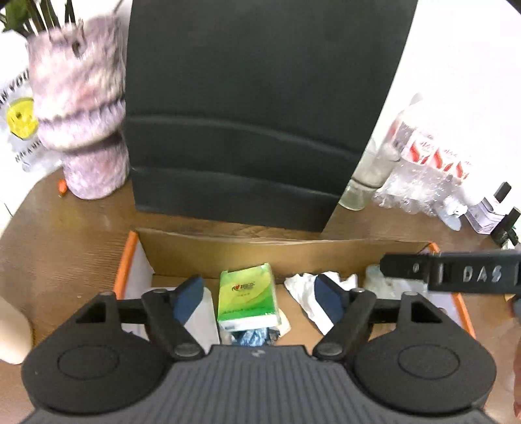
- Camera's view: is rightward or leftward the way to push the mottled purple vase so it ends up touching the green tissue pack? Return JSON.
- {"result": "rightward"}
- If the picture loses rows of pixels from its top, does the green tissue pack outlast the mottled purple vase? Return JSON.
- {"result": "yes"}
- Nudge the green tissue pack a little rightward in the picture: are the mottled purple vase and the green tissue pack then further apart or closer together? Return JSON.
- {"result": "further apart"}
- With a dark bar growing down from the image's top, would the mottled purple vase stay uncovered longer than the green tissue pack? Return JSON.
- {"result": "no"}
